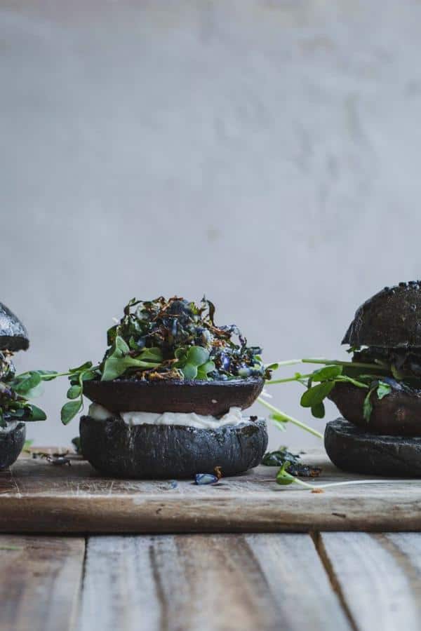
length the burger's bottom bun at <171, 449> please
9.8 cm
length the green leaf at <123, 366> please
3.1 cm
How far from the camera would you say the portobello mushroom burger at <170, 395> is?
65.6 cm
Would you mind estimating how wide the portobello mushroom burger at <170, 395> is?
11.3 cm
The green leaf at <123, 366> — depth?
66.2 cm
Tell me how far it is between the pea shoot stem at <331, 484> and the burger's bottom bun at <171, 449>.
8.8 cm
